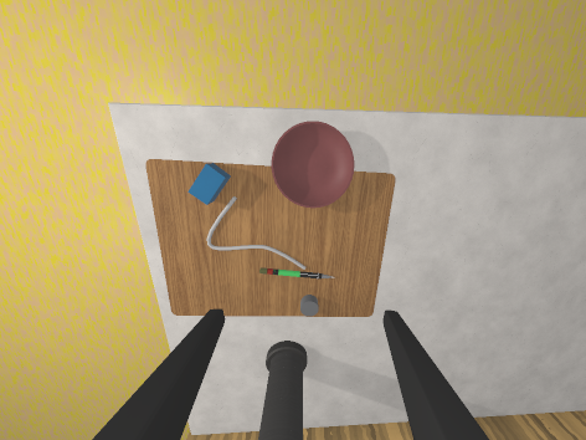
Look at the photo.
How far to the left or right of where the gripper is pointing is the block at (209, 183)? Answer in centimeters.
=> For the block at (209, 183): 16.1 cm to the left.
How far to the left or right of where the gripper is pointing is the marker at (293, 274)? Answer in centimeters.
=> For the marker at (293, 274): 4.0 cm to the left.
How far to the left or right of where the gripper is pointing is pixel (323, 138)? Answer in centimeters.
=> For pixel (323, 138): 1.5 cm to the right.
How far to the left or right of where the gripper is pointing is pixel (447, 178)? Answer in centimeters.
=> For pixel (447, 178): 23.6 cm to the right.
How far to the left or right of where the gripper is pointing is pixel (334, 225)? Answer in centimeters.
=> For pixel (334, 225): 3.7 cm to the right.
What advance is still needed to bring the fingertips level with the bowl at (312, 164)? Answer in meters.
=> 0.320 m from the fingertips.
